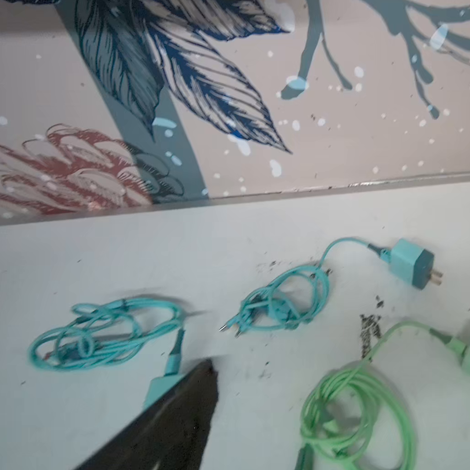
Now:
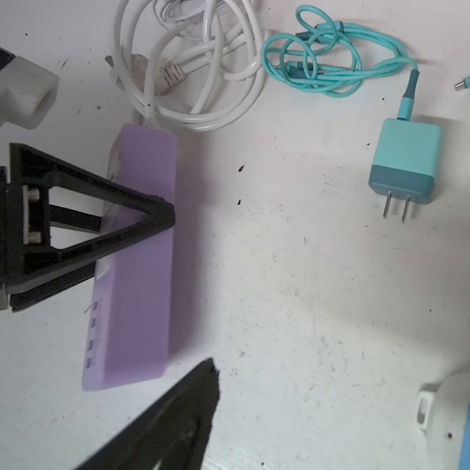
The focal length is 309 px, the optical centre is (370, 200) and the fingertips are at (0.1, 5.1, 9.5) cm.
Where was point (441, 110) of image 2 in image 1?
[212, 350]
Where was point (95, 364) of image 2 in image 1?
out of view
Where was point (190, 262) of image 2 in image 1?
out of view
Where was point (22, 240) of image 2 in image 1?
out of view
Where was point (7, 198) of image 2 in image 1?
out of view
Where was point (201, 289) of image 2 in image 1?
out of view
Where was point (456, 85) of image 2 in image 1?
[221, 328]
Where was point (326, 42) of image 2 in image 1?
[106, 319]
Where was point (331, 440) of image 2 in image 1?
out of view
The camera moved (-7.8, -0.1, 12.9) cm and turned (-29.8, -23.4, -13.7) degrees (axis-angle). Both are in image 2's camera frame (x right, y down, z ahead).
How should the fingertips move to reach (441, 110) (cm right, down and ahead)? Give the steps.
Match in image 1: (212, 350)
Lens distortion: small
With the camera's turn undone = (212, 350) rotated by (29.8, 23.4, 13.7) degrees = (350, 152)
Disparity in x = 350 - 441 = -91 px
Pixels from centre = 350 - 370 = -20 px
Depth = (focal length * move right - pixels from centre * move ahead) / disparity = (309 * (-7.8) - (-20) * 12.9) / (-91) = (-2410.2 - (-258)) / (-91) = -2152.2 / (-91) = 23.7 cm
Right of the camera ~ 5.5 cm
Down from the camera ~ -6.5 cm
From the fingertips = (right, down, depth) - fingertips = (5.5, -6.5, 23.7) - (0.1, 5.1, 9.5) = (5.4, -11.6, 14.2) cm
Between the fingers? no
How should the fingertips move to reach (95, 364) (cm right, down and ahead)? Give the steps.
Match in image 1: out of view, so can't triangulate
Depth by eye ~ 17.6 cm
Right of the camera ~ -15.8 cm
Down from the camera ~ 8.7 cm
From the fingertips = (right, down, depth) - fingertips = (-15.8, 8.7, 17.6) - (0.1, 5.1, 9.5) = (-15.9, 3.6, 8.1) cm
Between the fingers? no
